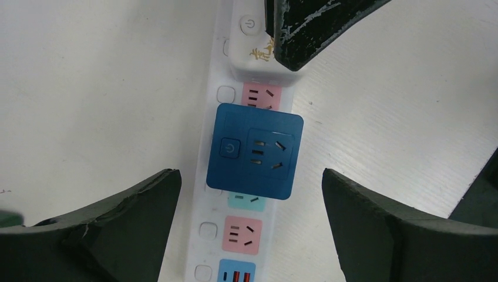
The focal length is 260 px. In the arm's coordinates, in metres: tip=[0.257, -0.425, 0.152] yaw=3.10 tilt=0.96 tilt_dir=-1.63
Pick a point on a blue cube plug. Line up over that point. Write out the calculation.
Blue cube plug: pixel (253, 150)
Spot straight below the gripper: (250, 173)
Gap right in the picture ≈ 0.003 m
Gap up in the picture ≈ 0.015 m
Picture right, in the arm's axes = (cos(yaw), sin(yaw)) = (cos(3.10), sin(3.10)) = (-0.999, 0.042)
Picture up, in the arm's axes = (-sin(yaw), cos(yaw)) = (-0.042, -0.999)
Move = gap right * picture right + gap up * picture up = 0.003 * (-0.999, 0.042) + 0.015 * (-0.042, -0.999) = (-0.004, -0.015) m
New position = tip + move = (0.257, -0.425) + (-0.004, -0.015) = (0.253, -0.440) m
Distance to move = sqrt((-0.004)^2 + (-0.015)^2) = 0.016 m
Lined up before the move (within 0.02 m)? 0.016 < 0.02, so yes
